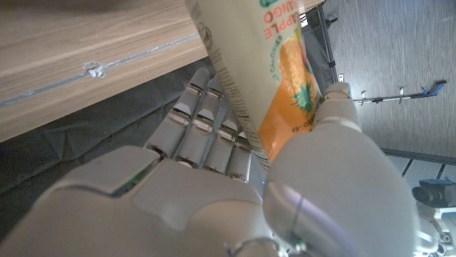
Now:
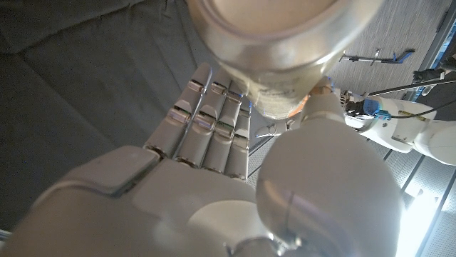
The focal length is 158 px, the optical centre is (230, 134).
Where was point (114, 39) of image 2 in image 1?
[150, 132]
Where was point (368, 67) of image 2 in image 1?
[397, 105]
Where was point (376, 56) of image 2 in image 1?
[402, 93]
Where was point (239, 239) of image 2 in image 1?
moved
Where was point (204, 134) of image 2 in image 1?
moved
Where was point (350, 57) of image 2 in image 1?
[372, 99]
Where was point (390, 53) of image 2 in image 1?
[417, 89]
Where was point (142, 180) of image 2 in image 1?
on the gripper
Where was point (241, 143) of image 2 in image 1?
moved
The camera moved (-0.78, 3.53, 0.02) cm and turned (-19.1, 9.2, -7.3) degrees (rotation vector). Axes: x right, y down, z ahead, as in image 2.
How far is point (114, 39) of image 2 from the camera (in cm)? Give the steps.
Match in image 1: (150, 132)
Lens distortion: small, but non-square pixels can throw off triangulation
Depth ≈ 42.2 cm
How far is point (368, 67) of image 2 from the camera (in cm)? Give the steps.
Match in image 1: (397, 105)
Lens distortion: small, but non-square pixels can throw off triangulation
Depth ≈ 151.9 cm
